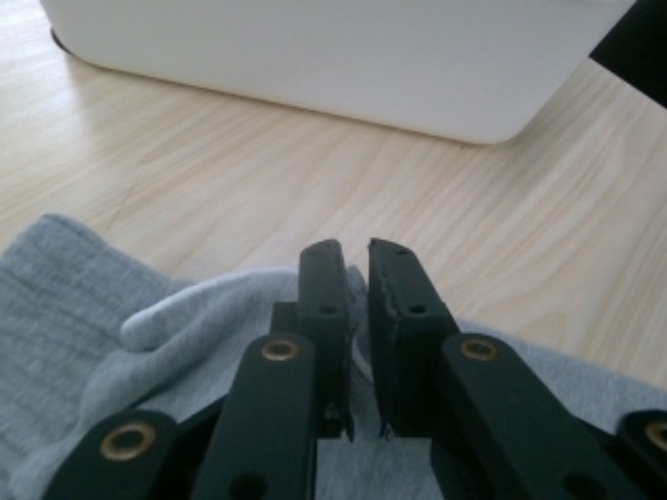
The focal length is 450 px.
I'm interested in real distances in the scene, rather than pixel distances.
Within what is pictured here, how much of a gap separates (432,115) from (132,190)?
0.153 m

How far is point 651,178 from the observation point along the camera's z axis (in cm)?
27.3

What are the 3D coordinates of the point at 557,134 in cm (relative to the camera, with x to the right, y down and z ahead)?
(13.3, -6.9, 27.5)

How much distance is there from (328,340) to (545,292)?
169 mm

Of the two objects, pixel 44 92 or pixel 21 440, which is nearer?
pixel 21 440

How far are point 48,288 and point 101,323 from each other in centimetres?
2.5

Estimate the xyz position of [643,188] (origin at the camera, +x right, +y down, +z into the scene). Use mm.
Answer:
(177, -35, 267)

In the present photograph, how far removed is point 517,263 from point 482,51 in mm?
100

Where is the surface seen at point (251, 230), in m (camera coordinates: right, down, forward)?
(-0.037, -0.009, 0.202)

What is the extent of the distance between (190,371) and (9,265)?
8.1 centimetres

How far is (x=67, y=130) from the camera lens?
0.208 metres

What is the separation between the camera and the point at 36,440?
5.35 inches

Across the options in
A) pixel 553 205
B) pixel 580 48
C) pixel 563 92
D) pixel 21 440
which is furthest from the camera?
pixel 563 92

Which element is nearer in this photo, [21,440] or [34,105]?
[21,440]

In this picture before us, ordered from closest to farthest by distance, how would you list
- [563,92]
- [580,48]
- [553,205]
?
[580,48], [553,205], [563,92]

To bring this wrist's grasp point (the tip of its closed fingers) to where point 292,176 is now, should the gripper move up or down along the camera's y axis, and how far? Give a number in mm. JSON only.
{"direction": "up", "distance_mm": 44}

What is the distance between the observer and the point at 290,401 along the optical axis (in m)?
0.061

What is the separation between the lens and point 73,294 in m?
0.166

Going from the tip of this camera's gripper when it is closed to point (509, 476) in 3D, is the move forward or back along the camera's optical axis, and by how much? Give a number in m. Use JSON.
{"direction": "back", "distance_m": 0.063}

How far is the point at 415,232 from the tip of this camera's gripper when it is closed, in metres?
0.113

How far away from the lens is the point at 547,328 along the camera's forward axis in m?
0.209

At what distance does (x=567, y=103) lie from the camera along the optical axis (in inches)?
11.47

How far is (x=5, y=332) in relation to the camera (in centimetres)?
15.5

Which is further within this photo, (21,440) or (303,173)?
(303,173)

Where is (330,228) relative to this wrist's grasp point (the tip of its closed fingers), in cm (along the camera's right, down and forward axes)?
(-0.6, -1.8, 9.8)

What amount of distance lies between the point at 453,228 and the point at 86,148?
179mm

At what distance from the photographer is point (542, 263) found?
22.6 cm
